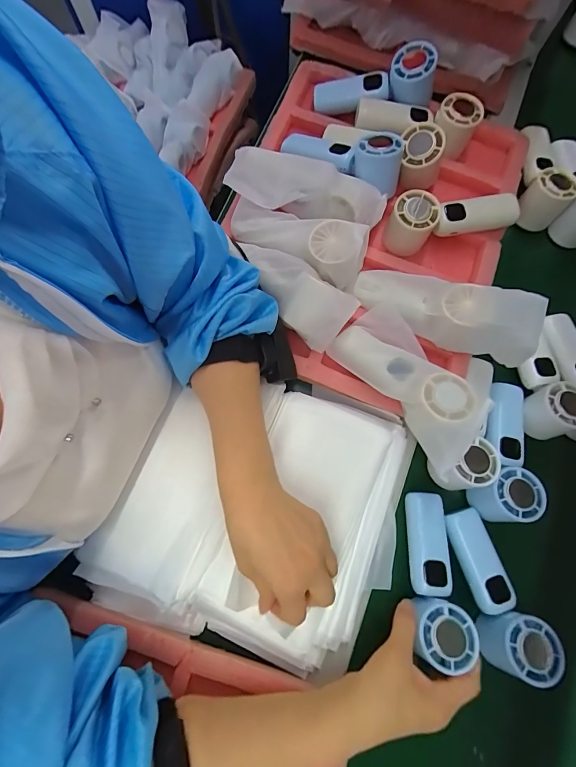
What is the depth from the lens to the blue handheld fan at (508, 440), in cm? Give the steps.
Opposite edges: (505, 383), (505, 522)
True span parallel to the image plane ~ 16.0 cm
Span in the image = 522 - 383 = 139 px
Focal length ~ 340 px
Depth = focal length * true span / span in the image = 340 * 16.0 / 139 = 39.1 cm
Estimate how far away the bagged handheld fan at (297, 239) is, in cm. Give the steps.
Opposite edges: (230, 226), (364, 259)
True span parallel to the image plane ~ 15.5 cm
Span in the image = sqrt((364 - 230)**2 + (259 - 226)**2) = 138 px
Depth = focal length * true span / span in the image = 340 * 15.5 / 138 = 38.2 cm
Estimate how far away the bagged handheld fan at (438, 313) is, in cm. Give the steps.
Opposite edges: (353, 292), (542, 329)
True span parallel to the image plane ~ 21.4 cm
Span in the image = sqrt((542 - 353)**2 + (329 - 292)**2) = 193 px
Depth = focal length * true span / span in the image = 340 * 21.4 / 193 = 37.7 cm
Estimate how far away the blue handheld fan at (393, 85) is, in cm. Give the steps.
Opposite edges: (313, 89), (434, 78)
True span parallel to the image plane ~ 16.0 cm
Span in the image = sqrt((434 - 313)**2 + (89 - 78)**2) = 121 px
Depth = focal length * true span / span in the image = 340 * 16.0 / 121 = 45.0 cm
